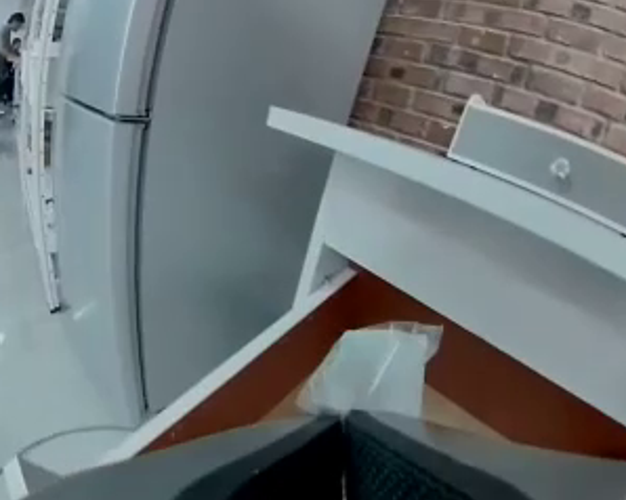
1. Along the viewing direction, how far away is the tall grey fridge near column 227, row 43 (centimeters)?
The tall grey fridge near column 227, row 43 is at a depth of 43.8 centimeters.
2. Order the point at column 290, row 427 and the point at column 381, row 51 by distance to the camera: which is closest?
Of the point at column 290, row 427 and the point at column 381, row 51, the shallower in depth is the point at column 290, row 427.
